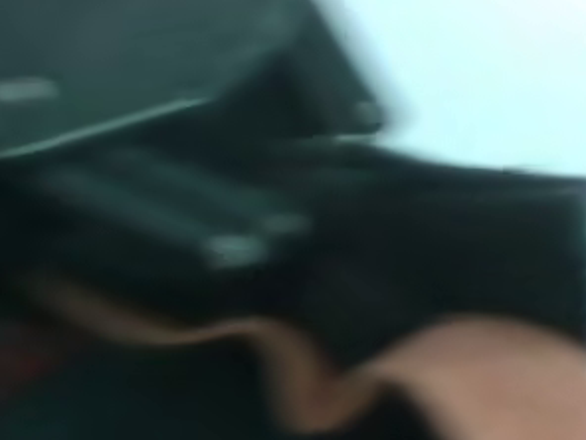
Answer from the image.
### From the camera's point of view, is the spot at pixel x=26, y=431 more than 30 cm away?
No

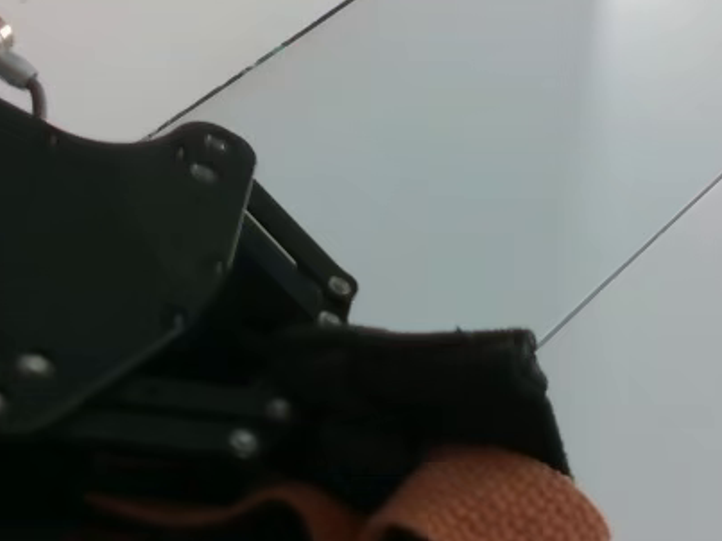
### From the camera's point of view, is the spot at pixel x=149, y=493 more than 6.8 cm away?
Yes

